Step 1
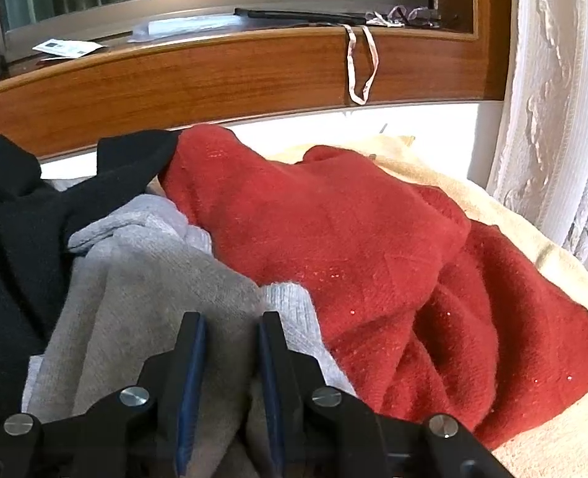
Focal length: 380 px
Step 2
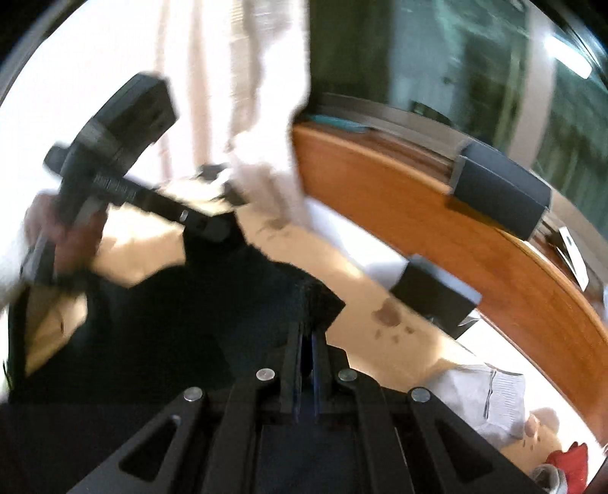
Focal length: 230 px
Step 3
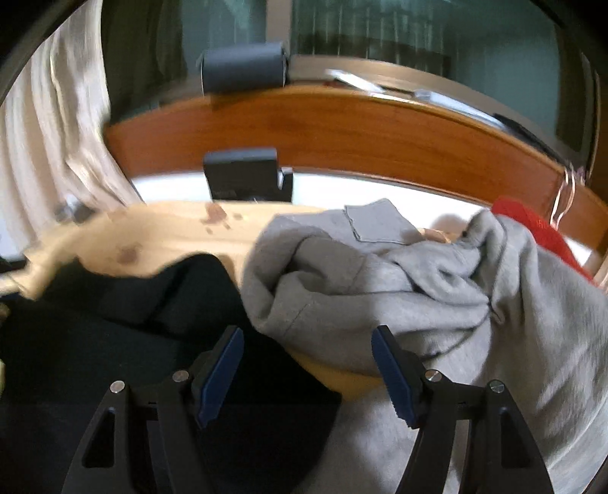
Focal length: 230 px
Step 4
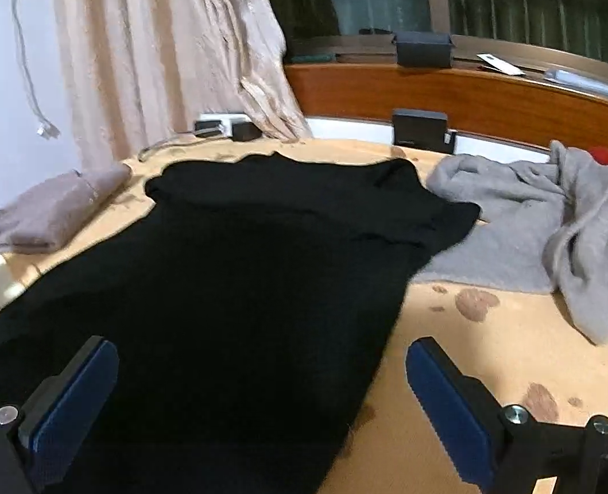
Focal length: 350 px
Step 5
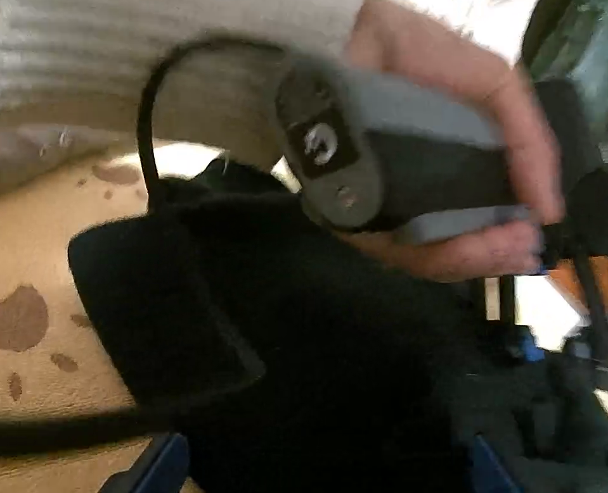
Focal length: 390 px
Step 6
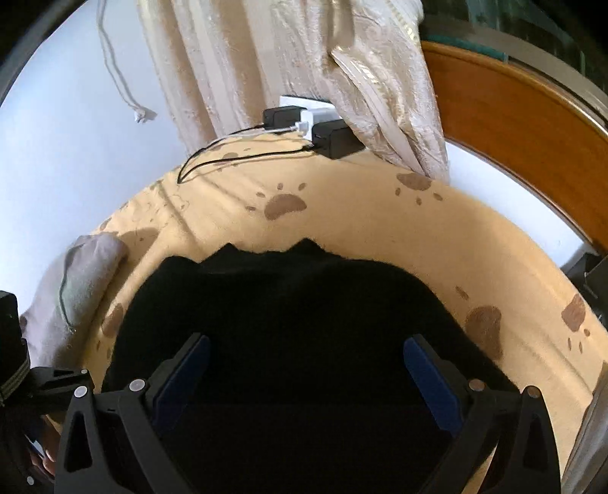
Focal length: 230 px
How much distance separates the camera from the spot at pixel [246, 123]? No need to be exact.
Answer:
430 mm
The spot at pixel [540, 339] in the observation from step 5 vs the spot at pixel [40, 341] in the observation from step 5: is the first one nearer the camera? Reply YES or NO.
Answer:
NO
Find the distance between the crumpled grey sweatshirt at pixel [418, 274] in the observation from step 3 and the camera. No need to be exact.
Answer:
134 mm
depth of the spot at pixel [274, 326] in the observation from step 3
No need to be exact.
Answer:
137 mm
